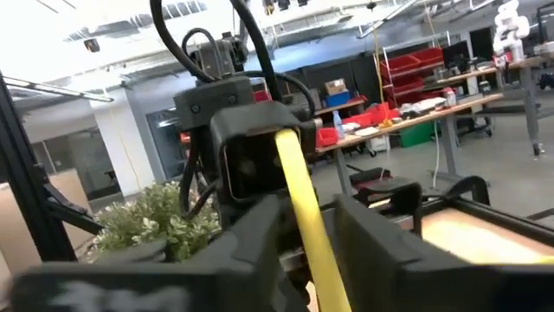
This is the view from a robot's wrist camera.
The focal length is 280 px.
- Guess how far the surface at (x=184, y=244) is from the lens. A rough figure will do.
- 0.34 meters.
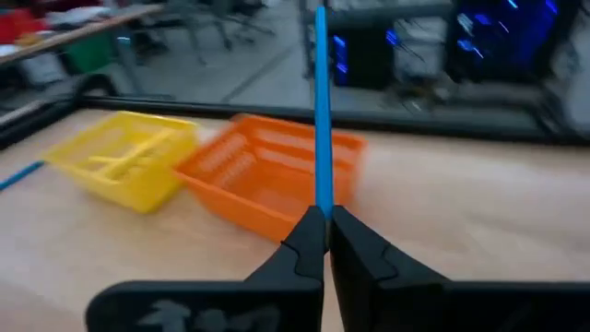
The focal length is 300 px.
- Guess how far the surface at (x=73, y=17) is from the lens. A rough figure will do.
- 2.21 meters.
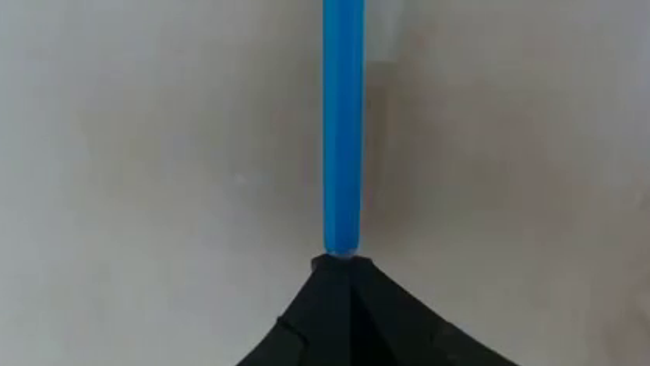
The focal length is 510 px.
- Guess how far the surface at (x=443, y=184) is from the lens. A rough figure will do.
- 0.11 meters.
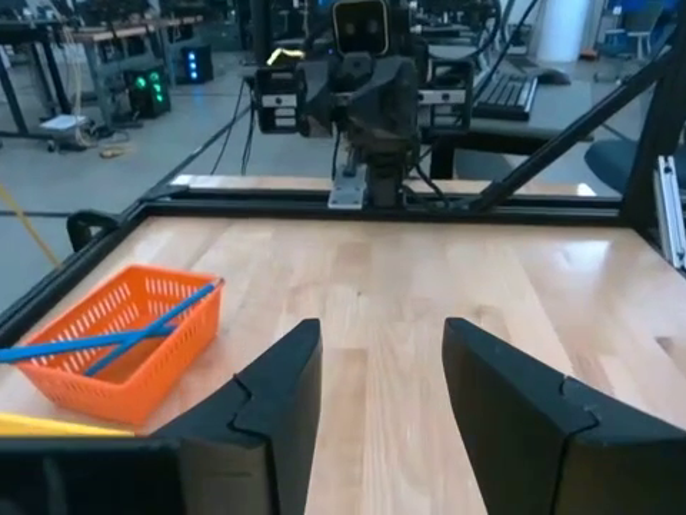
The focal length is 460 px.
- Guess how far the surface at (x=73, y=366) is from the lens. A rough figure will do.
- 0.40 meters.
